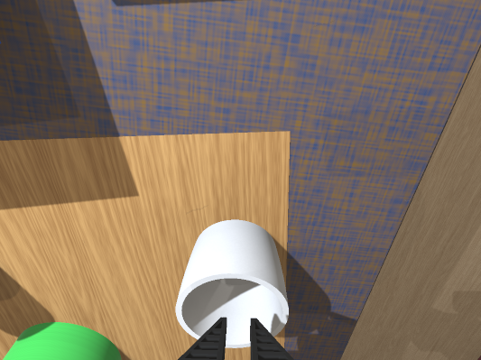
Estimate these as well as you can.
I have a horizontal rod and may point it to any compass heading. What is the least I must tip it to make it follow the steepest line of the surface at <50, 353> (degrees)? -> 88
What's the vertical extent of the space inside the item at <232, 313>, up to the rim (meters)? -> 0.035
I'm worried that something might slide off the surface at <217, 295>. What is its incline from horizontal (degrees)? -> 85
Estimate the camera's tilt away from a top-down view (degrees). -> 32
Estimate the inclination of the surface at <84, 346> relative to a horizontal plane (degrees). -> 88
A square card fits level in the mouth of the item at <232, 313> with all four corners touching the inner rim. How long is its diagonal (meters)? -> 0.048
